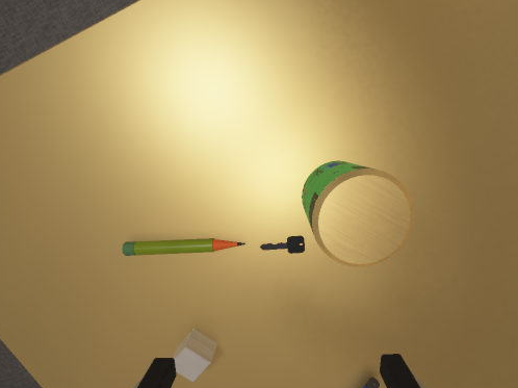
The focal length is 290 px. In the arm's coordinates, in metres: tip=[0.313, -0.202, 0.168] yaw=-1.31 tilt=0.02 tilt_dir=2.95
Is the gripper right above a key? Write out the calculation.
Key: pixel (290, 244)
Spot straight below the gripper: (279, 231)
Error right in the picture ≈ 0.013 m
Error up in the picture ≈ -0.015 m
Picture right, in the arm's axes = (cos(yaw), sin(yaw)) = (cos(-1.31), sin(-1.31)) = (0.258, -0.966)
Picture up, in the arm's axes = (-sin(yaw), cos(yaw)) = (0.966, 0.258)
Move = error right × picture right + error up × picture up = 0.013 × (0.258, -0.966) + (-0.015) × (0.966, 0.258) = (-0.011, -0.016) m
Target = tip + move = (0.313, -0.202) + (-0.011, -0.016) = (0.302, -0.218) m
Distance to move = √((-0.011)² + (-0.016)²) = 0.019 m
Lined up (within 0.02 m)? 0.019 < 0.02, so yes
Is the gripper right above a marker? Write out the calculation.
Marker: pixel (176, 247)
Spot straight below the gripper: (279, 231)
Error right in the picture ≈ -0.112 m
Error up in the picture ≈ -0.013 m
Picture right, in the arm's axes = (cos(yaw), sin(yaw)) = (cos(-1.31), sin(-1.31)) = (0.258, -0.966)
Picture up, in the arm's axes = (-sin(yaw), cos(yaw)) = (0.966, 0.258)
Move = error right × picture right + error up × picture up = -0.112 × (0.258, -0.966) + (-0.013) × (0.966, 0.258) = (-0.041, 0.105) m
Target = tip + move = (0.313, -0.202) + (-0.041, 0.105) = (0.272, -0.097) m
Distance to move = √((-0.041)² + 0.105²) = 0.113 m
Lined up (within 0.02 m)? 0.113 ≥ 0.02, so no
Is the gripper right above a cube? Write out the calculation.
Cube: pixel (193, 355)
Spot straight below the gripper: (279, 231)
Error right in the picture ≈ -0.097 m
Error up in the picture ≈ -0.136 m
Picture right, in the arm's axes = (cos(yaw), sin(yaw)) = (cos(-1.31), sin(-1.31)) = (0.258, -0.966)
Picture up, in the arm's axes = (-sin(yaw), cos(yaw)) = (0.966, 0.258)
Move = error right × picture right + error up × picture up = -0.097 × (0.258, -0.966) + (-0.136) × (0.966, 0.258) = (-0.156, 0.059) m
Target = tip + move = (0.313, -0.202) + (-0.156, 0.059) = (0.157, -0.143) m
Distance to move = √((-0.156)² + 0.059²) = 0.167 m
Lined up (within 0.02 m)? 0.167 ≥ 0.02, so no
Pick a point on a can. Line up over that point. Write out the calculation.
Can: pixel (357, 212)
Spot straight below the gripper: (279, 231)
Error right in the picture ≈ 0.055 m
Error up in the picture ≈ 0.047 m
Picture right, in the arm's axes = (cos(yaw), sin(yaw)) = (cos(-1.31), sin(-1.31)) = (0.258, -0.966)
Picture up, in the arm's axes = (-sin(yaw), cos(yaw)) = (0.966, 0.258)
Move = error right × picture right + error up × picture up = 0.055 × (0.258, -0.966) + 0.047 × (0.966, 0.258) = (0.060, -0.041) m
Target = tip + move = (0.313, -0.202) + (0.060, -0.041) = (0.373, -0.243) m
Distance to move = √(0.060² + (-0.041)²) = 0.073 m
Already lined up (within 0.02 m)? 0.073 ≥ 0.02, so no
